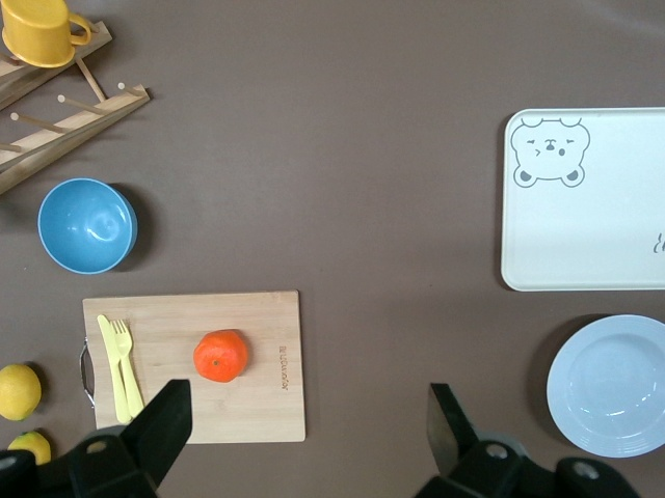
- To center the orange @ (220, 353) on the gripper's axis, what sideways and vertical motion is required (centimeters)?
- 14.9 cm to the left, then 11.0 cm down
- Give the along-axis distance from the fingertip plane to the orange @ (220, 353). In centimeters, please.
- About 38.3 cm
